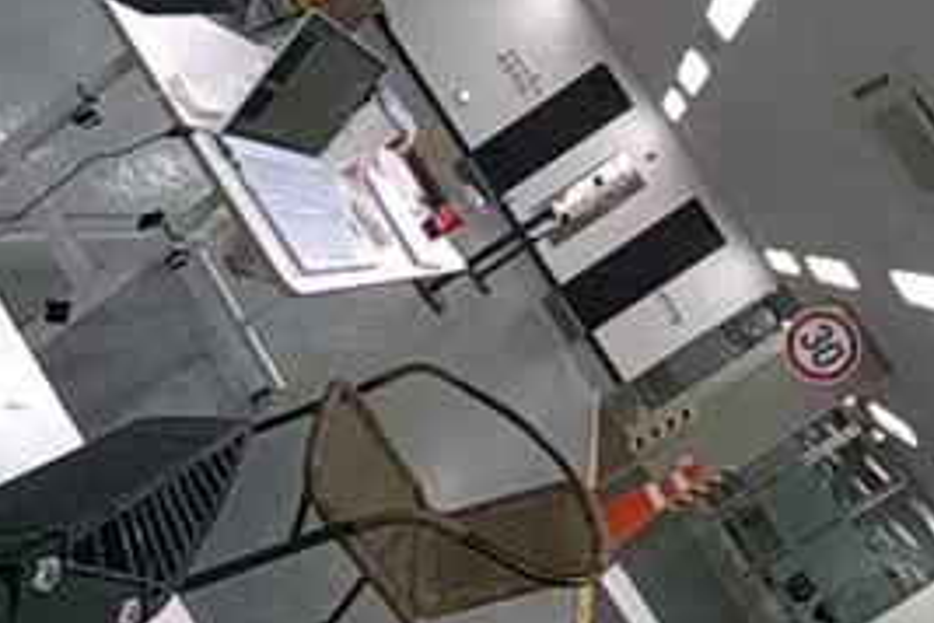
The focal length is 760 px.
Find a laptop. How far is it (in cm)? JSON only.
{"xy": [316, 82], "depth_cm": 124.7}
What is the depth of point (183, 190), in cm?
265.6
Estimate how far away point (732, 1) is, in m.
5.13
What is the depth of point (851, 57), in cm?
411.9
